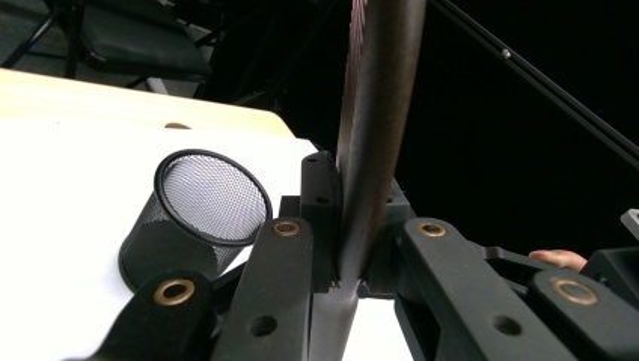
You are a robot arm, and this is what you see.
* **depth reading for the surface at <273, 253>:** 68 mm
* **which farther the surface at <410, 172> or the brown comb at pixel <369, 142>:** the surface at <410, 172>
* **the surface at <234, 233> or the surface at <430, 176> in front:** the surface at <234, 233>
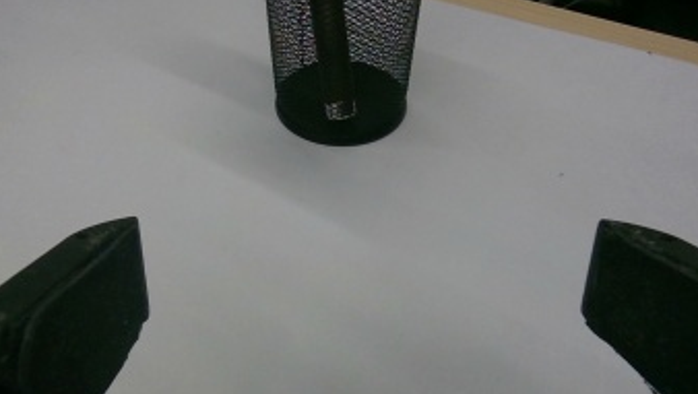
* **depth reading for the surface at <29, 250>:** 203 mm
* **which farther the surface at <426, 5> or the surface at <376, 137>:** the surface at <426, 5>
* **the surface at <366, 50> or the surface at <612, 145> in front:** the surface at <366, 50>
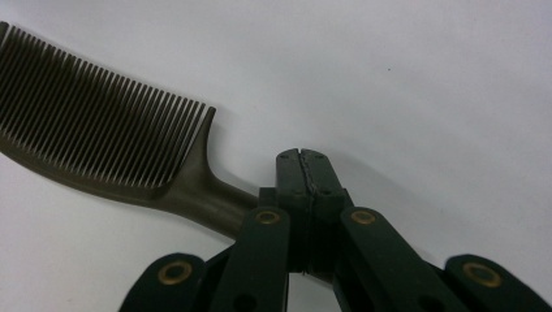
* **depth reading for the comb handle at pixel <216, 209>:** 98 mm
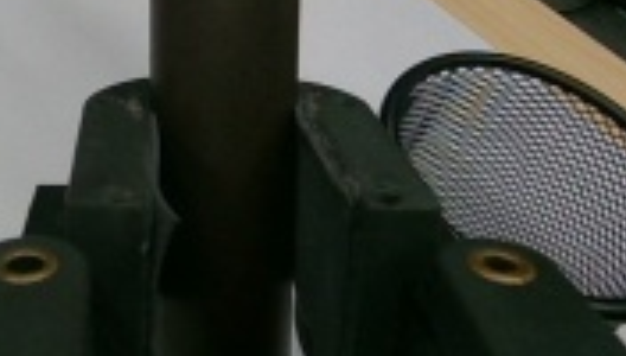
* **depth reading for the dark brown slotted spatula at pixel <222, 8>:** 78 mm
